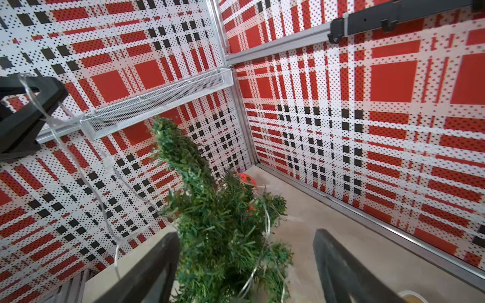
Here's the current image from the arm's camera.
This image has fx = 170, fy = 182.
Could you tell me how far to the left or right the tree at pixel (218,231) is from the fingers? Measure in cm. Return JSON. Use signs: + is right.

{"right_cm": -3.3}

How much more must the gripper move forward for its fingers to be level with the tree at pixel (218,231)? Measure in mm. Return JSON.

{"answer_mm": 82}

